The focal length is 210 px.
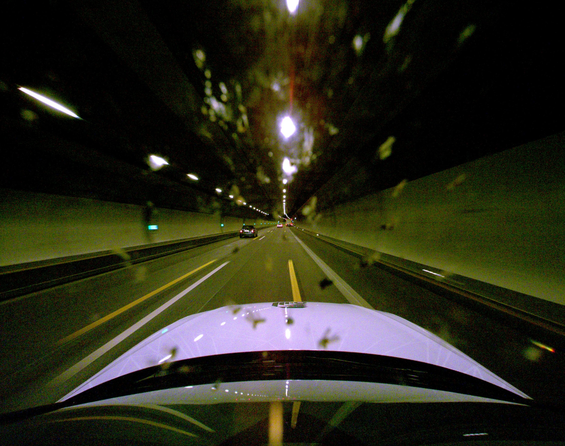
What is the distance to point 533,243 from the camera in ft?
13.7

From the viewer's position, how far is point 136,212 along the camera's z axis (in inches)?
610

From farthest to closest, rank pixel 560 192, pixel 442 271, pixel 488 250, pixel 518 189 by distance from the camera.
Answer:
pixel 442 271 → pixel 488 250 → pixel 518 189 → pixel 560 192

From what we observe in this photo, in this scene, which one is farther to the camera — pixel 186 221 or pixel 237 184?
pixel 186 221

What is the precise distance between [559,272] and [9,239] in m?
16.3

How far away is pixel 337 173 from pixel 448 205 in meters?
8.56

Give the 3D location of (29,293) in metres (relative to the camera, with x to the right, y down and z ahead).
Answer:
(-5.89, 1.61, 4.84)

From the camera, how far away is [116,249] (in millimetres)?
13147

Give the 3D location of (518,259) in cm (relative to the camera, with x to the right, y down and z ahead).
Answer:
(481, 78, 437)

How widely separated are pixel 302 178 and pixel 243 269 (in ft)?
38.7

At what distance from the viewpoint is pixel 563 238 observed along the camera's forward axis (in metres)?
3.73

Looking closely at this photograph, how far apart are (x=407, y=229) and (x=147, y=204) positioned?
17757mm

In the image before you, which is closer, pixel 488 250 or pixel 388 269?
pixel 488 250

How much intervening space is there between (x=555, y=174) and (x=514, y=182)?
683 millimetres

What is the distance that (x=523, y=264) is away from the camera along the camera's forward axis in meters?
4.27

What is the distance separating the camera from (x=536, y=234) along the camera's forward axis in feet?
13.6

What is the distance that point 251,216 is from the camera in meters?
65.5

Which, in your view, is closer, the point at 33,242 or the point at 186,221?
the point at 33,242

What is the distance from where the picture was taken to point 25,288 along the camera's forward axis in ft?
15.8

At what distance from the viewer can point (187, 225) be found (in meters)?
23.9

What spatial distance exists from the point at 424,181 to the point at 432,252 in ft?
7.83

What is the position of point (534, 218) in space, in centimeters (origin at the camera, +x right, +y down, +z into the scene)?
(495, -6, 423)

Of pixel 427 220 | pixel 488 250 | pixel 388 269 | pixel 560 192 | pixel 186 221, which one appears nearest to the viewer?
pixel 560 192
